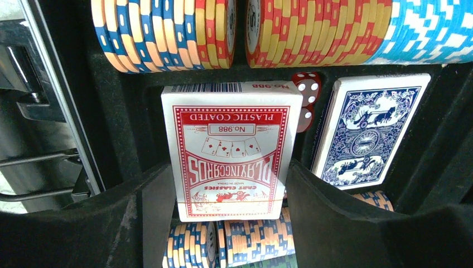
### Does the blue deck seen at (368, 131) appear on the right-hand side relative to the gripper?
Yes.

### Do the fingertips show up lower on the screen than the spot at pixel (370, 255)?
No.

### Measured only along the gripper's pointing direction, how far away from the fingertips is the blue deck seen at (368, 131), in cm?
2.1

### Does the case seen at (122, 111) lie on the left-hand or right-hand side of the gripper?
left

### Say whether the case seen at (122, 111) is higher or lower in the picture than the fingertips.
Higher.

